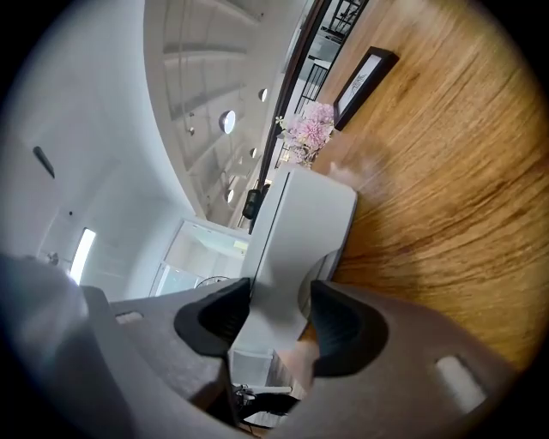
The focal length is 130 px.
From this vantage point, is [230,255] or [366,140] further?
[230,255]

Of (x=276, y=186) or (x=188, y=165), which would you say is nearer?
(x=276, y=186)

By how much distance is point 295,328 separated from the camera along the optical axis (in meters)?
0.11

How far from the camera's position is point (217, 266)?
122.29 inches

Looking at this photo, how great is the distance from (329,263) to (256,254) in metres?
0.07

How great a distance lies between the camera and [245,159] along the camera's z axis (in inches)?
229.41

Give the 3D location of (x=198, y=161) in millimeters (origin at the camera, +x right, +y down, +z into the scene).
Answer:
(-2322, -1654, 3312)

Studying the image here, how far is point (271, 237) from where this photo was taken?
112mm

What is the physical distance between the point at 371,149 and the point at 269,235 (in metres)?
0.14

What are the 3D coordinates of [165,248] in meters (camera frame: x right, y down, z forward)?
(-2.240, 0.612, 2.083)

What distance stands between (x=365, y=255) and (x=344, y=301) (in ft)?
0.14

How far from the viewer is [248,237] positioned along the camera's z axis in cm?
266.2

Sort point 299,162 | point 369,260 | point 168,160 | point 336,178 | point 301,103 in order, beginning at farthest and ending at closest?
point 301,103 → point 168,160 → point 299,162 → point 336,178 → point 369,260

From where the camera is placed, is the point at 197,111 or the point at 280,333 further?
the point at 197,111

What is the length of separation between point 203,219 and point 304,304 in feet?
10.85

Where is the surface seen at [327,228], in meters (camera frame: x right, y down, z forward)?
(0.046, 0.010, 0.115)

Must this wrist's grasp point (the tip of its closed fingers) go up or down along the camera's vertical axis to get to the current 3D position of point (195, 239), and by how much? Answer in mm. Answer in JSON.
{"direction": "down", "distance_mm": 490}

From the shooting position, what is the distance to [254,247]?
11.5 centimetres

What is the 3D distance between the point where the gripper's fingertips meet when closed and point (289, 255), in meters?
0.03

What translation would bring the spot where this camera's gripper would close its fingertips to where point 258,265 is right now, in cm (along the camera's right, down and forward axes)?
(-1.0, -1.0, 0.5)

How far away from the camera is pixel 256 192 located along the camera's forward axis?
1.53 m

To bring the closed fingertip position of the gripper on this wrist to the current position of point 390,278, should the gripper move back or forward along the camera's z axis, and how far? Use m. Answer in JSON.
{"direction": "back", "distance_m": 0.042}

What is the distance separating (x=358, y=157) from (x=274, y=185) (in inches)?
4.28

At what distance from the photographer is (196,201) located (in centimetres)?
234.4

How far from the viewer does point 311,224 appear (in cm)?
11.4

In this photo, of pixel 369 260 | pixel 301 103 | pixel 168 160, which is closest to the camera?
pixel 369 260
